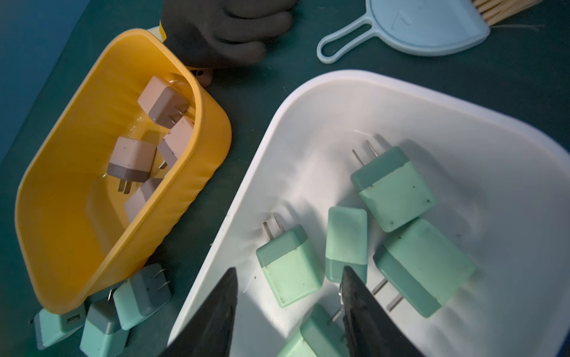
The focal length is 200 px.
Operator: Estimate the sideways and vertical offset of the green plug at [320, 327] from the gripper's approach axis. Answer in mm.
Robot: right: 21mm and down: 70mm
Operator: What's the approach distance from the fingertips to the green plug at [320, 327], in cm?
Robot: 2.0cm
